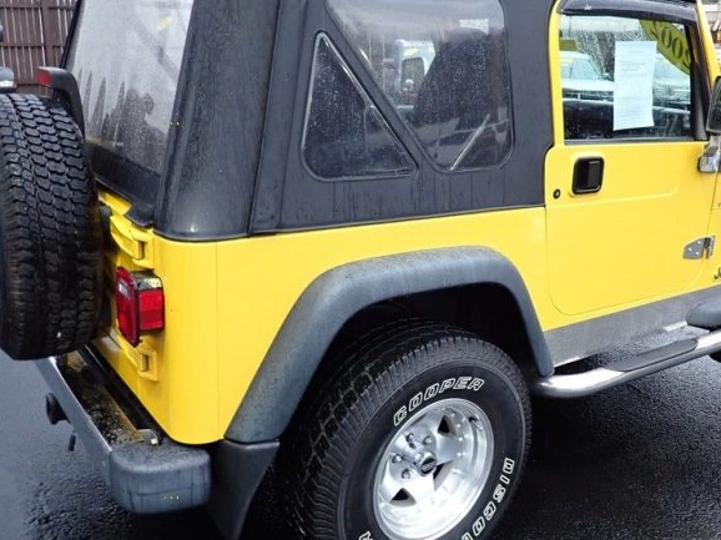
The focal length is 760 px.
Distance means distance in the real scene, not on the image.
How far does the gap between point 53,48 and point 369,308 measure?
15.1 metres

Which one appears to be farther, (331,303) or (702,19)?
(702,19)

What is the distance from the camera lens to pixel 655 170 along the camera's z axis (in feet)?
9.73

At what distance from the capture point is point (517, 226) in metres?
2.58

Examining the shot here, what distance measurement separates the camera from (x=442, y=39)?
7.90ft

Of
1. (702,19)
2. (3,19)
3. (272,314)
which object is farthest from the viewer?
(3,19)

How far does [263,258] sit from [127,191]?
1.89 feet

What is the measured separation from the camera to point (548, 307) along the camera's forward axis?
9.02 feet

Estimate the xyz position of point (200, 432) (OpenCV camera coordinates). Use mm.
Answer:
(-439, 446, 2158)

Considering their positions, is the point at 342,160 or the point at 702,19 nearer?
the point at 342,160

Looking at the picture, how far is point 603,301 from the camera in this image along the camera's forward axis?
2943 mm

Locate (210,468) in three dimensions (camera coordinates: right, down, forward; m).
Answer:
(-0.42, 0.56, 2.22)

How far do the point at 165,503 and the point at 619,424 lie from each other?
2.39m

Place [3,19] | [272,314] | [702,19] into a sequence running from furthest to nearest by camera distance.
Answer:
1. [3,19]
2. [702,19]
3. [272,314]

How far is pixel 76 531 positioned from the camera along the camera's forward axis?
2.92 m

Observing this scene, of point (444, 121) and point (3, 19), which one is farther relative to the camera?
point (3, 19)

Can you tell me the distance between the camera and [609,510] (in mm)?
3023

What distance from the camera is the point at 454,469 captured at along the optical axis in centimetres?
268

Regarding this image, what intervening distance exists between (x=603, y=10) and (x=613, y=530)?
197 cm

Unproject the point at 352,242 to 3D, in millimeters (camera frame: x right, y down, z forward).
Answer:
(-23, -81, 2264)

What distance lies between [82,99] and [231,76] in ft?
3.93

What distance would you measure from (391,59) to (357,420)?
1090 millimetres

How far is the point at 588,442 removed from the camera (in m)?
3.55
